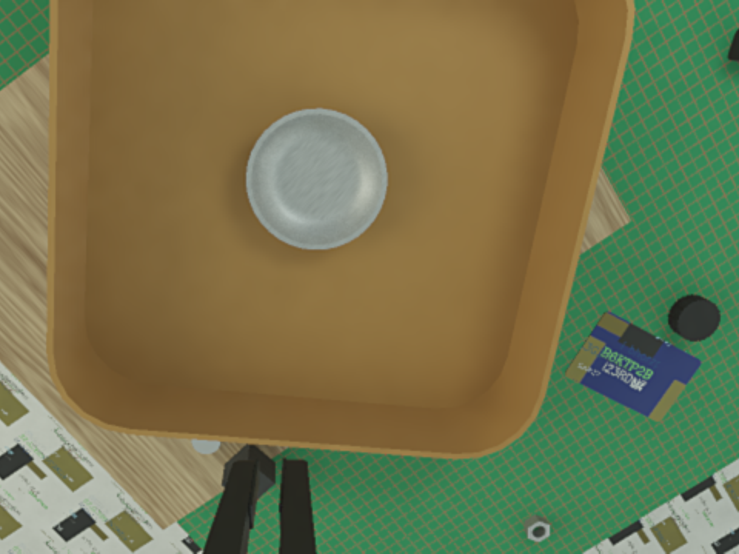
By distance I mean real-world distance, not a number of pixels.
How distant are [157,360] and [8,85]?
186 mm

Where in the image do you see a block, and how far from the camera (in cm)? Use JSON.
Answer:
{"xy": [265, 467], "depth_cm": 43.5}

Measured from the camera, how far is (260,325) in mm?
418

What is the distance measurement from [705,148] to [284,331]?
295 millimetres

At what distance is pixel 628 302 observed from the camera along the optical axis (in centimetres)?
45.0

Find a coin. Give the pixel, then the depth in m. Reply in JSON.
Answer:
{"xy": [205, 447], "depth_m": 0.439}

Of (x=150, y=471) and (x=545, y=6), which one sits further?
(x=150, y=471)

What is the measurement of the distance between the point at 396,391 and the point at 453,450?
6.1 centimetres

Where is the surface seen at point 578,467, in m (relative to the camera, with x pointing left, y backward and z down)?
(-0.153, -0.484, 0.140)

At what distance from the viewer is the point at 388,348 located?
43.4cm

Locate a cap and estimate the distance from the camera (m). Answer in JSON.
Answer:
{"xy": [693, 317], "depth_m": 0.446}

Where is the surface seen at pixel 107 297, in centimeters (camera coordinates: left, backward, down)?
(16.5, -40.1, 1.3)

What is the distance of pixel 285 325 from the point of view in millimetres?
420

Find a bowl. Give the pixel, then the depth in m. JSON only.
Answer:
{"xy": [316, 179], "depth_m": 0.392}

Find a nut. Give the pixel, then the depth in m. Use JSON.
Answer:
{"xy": [538, 533], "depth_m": 0.492}

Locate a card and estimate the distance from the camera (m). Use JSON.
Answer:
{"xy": [631, 367], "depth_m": 0.464}

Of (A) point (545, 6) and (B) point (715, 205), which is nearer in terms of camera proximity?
(A) point (545, 6)

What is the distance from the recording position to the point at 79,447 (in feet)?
4.08

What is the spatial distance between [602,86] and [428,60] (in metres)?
0.10

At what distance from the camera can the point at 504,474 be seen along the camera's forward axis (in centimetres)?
47.8

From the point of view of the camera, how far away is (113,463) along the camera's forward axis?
1.433ft

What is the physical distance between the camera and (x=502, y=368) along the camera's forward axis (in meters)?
0.45
